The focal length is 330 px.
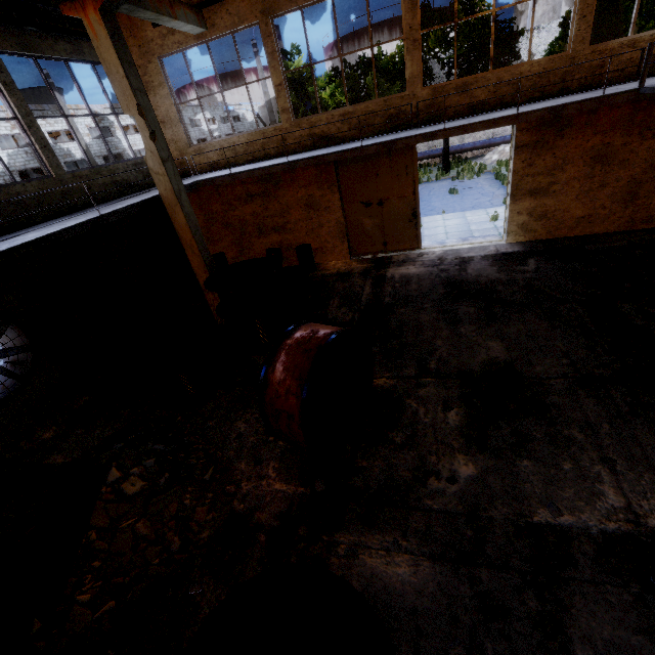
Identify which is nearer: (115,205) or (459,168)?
(115,205)

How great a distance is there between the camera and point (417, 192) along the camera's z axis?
1147 cm

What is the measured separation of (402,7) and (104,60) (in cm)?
759

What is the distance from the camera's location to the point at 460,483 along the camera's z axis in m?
4.76

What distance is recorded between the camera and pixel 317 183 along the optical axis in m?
11.8

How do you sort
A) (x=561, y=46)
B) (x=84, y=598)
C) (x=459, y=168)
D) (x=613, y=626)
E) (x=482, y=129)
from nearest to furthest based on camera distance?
(x=613, y=626), (x=84, y=598), (x=482, y=129), (x=561, y=46), (x=459, y=168)

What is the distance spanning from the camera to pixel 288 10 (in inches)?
369

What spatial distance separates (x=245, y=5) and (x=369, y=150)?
586 cm

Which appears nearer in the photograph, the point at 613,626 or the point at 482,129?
the point at 613,626

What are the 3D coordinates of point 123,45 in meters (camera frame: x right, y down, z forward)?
(-4.42, -6.10, 7.08)

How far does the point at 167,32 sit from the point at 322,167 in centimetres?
619

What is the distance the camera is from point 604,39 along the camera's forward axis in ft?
50.1

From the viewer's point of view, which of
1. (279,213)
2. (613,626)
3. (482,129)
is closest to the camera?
(613,626)

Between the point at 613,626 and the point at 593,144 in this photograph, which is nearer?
the point at 613,626

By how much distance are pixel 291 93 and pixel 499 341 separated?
25.0 meters

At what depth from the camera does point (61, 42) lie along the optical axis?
883 cm

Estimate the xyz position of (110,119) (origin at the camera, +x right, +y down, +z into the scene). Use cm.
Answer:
(-2330, -2232, 3509)

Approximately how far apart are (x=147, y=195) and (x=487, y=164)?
83.4ft

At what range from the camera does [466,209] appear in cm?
1689

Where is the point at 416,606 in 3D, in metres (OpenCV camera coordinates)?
(1.00, 3.15, 3.70)

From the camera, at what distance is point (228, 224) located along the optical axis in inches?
530

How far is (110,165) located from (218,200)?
12.3 ft

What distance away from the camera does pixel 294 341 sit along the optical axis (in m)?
5.04
